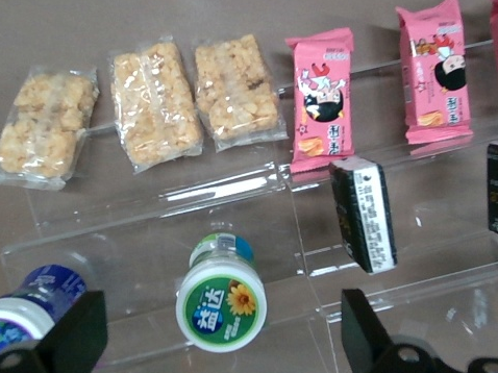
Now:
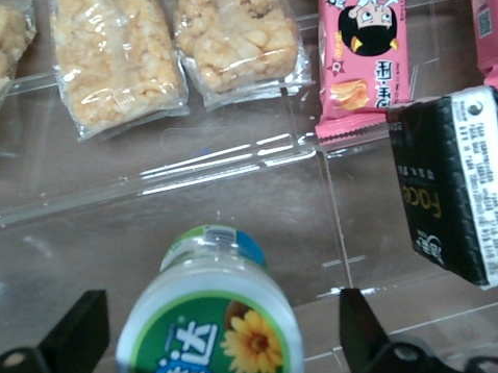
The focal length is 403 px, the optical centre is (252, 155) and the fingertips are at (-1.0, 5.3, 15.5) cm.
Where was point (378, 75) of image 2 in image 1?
[330, 134]
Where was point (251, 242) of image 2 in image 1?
[244, 246]
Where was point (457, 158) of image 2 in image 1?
[357, 204]
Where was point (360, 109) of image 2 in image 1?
[319, 155]
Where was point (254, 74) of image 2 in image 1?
[249, 132]
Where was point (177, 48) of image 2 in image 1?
[197, 108]
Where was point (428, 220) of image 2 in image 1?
[346, 234]
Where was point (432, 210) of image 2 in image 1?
[347, 230]
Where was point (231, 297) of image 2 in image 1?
[231, 277]
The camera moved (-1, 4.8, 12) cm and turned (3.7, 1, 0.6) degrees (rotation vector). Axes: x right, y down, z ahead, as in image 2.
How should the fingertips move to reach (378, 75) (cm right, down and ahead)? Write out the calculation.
Same point in image 1: (330, 134)
Lens distortion: small
Corrected for the turn = (330, 134) rotated by (-3.7, -1, -0.6) degrees = (323, 159)
Disparity in y = 159 - 75 = 84 px
Pixels from centre = 159 - 155 = 4 px
Depth = (focal length * move down - pixels from centre * move ahead) / disparity = (403 * 4.8 - 4 * 12) / 84 = (1934.4 - 48) / 84 = 1886.4 / 84 = 22.5 cm
Right of the camera = (x - centre x) * depth / focal length = (378 - 252) * 22.5 / 403 = 7.0 cm
Down from the camera = (y - centre y) * depth / focal length = (75 - 155) * 22.5 / 403 = -4.5 cm
From the fingertips = (right, down, depth) - fingertips = (7.0, -4.5, 22.5) - (-1.0, 5.3, 15.5) = (8.0, -9.8, 7.0) cm
Between the fingers? no
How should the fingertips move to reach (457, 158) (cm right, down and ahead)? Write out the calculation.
Same point in image 1: (357, 204)
Lens distortion: small
Corrected for the turn = (357, 204) rotated by (-3.7, -1, -0.6) degrees = (351, 229)
Disparity in x = 351 - 457 = -106 px
Pixels from centre = 351 - 252 = 99 px
Depth = (focal length * move right - pixels from centre * move ahead) / disparity = (403 * (-1) - 99 * 12) / (-106) = (-403 - 1188) / (-106) = -1591 / (-106) = 15.0 cm
Right of the camera = (x - centre x) * depth / focal length = (457 - 252) * 15.0 / 403 = 7.6 cm
Down from the camera = (y - centre y) * depth / focal length = (158 - 155) * 15.0 / 403 = 0.1 cm
From the fingertips = (right, down, depth) - fingertips = (7.6, 0.1, 15.0) - (-1.0, 5.3, 15.5) = (8.6, -5.2, -0.5) cm
Between the fingers? no
